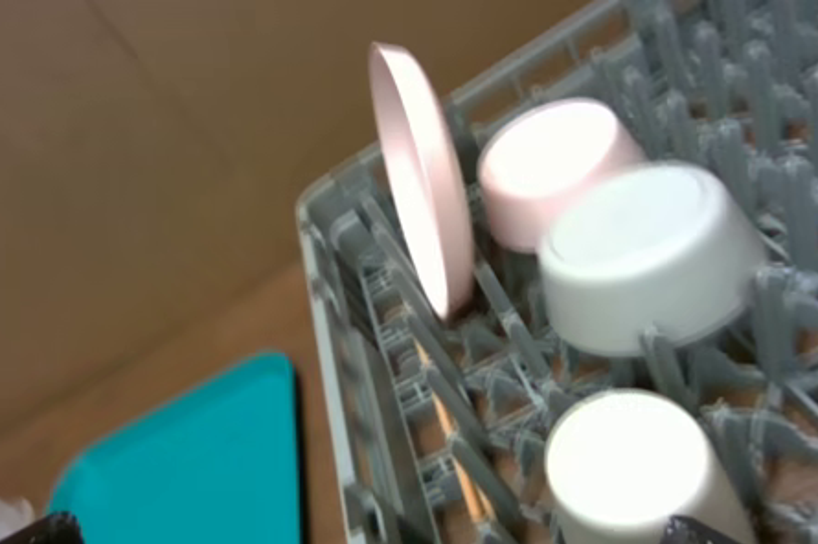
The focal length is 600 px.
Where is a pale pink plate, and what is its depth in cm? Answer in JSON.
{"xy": [403, 90], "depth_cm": 32.9}
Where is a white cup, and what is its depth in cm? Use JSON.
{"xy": [653, 249], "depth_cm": 28.6}
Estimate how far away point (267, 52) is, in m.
0.552
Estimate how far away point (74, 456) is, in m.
0.677
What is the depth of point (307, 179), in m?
0.636
